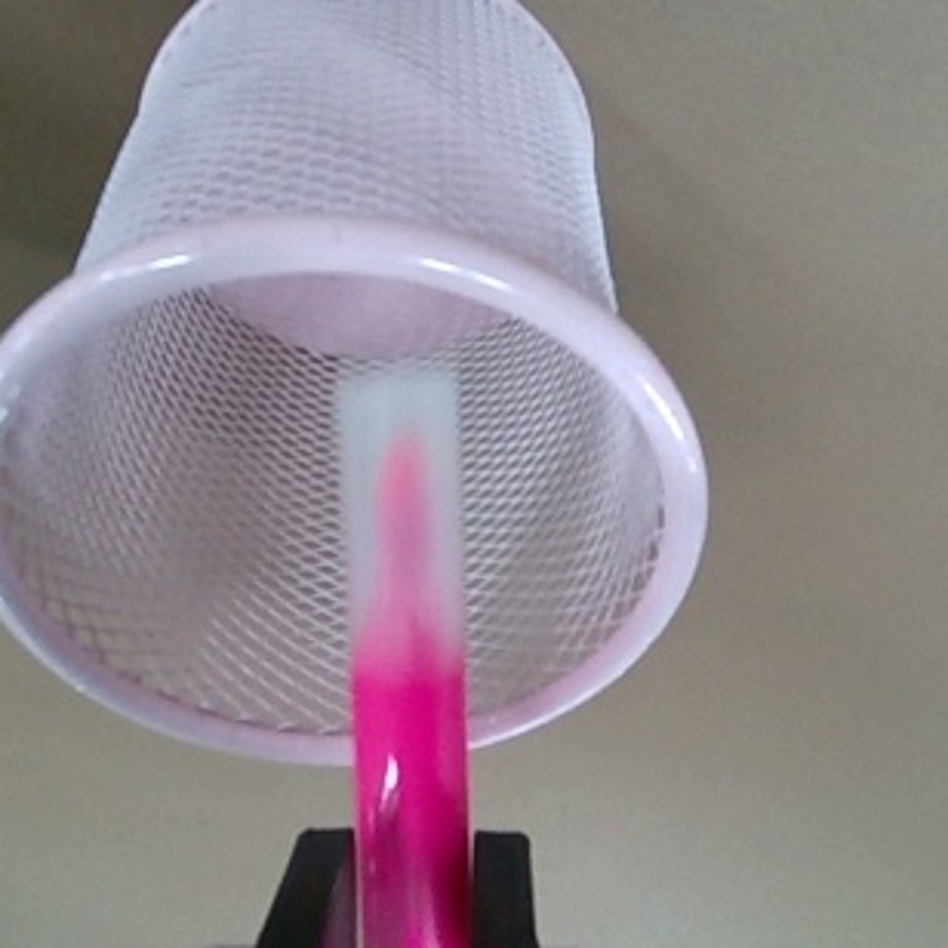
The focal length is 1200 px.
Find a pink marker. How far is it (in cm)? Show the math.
Location: (410, 715)
Endpoints: (354, 774), (465, 771)
Apparent size = √((465 − 354)² + (774 − 771)²) = 111 px
Real size ≈ 1.4 cm
Distance = focal length × real size / apparent size = 1200 × 1.4 / 111 = 15.1 cm
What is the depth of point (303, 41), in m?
0.162
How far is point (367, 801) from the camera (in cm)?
14.7
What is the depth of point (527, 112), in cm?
16.7
